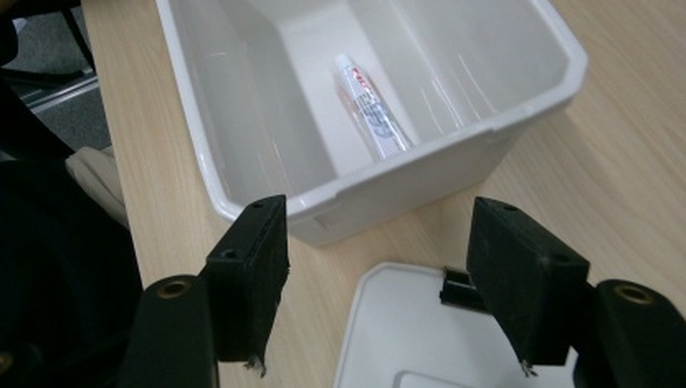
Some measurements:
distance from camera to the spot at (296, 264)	27.7 cm.
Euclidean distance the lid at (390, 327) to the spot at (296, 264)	8.7 cm.
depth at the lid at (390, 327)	23.0 cm.
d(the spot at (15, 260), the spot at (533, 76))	42.4 cm.
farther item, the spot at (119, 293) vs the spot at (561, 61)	The spot at (119, 293).
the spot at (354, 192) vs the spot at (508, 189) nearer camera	The spot at (354, 192).
